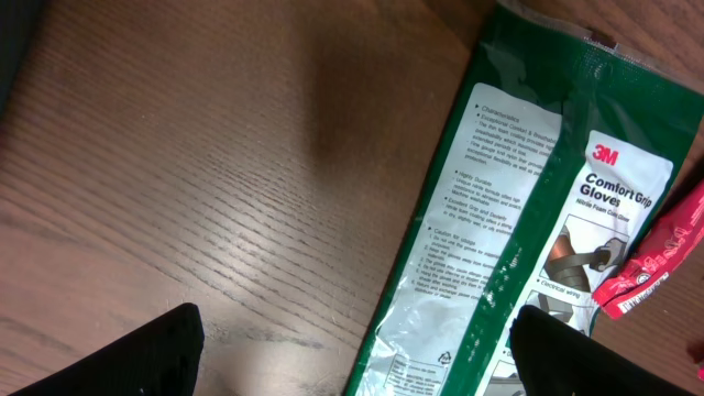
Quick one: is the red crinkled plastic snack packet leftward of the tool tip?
No

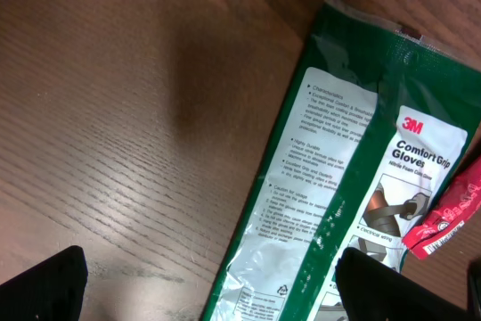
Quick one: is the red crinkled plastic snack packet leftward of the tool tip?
No

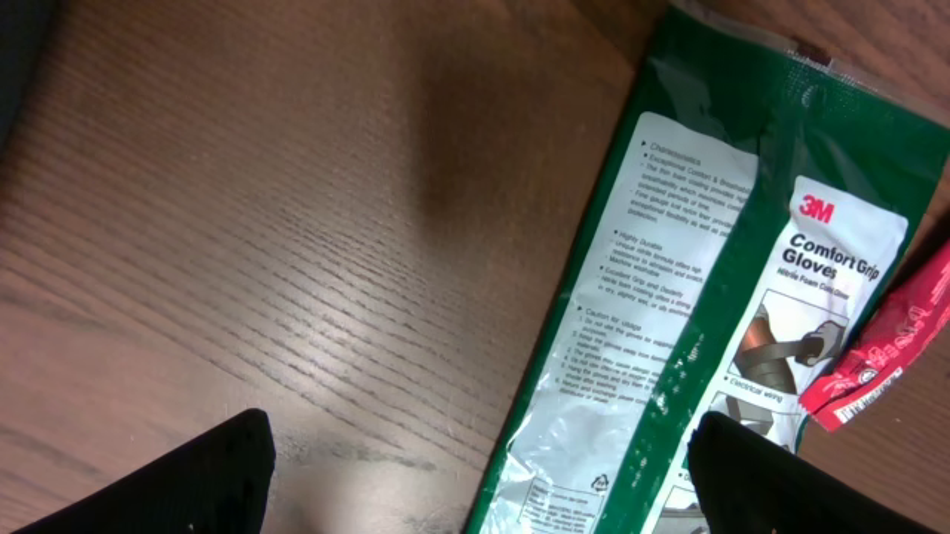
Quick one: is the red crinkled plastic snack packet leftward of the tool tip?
No

